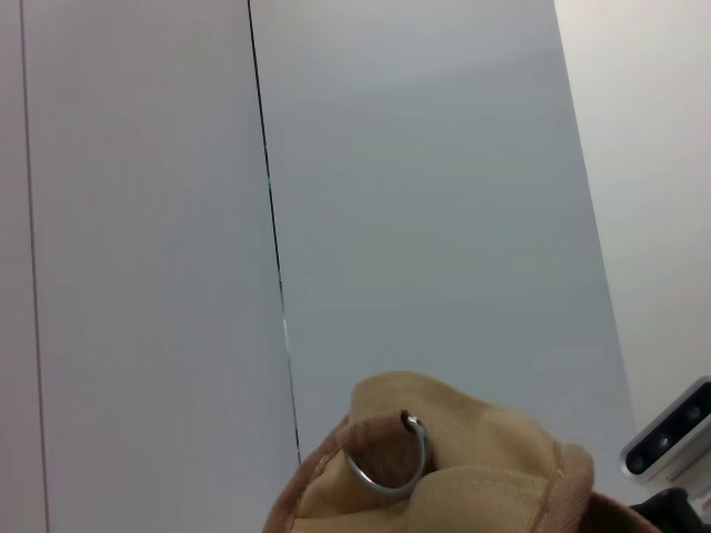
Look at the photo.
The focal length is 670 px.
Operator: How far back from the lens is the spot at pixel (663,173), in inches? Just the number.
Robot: 33.9
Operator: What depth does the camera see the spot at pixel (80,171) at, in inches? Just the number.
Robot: 23.1
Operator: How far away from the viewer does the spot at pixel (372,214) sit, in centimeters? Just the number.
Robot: 88.8
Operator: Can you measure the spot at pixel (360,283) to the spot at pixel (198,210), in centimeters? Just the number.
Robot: 23.8
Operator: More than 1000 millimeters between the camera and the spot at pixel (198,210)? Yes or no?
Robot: no
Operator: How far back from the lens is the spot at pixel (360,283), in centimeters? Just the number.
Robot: 88.3
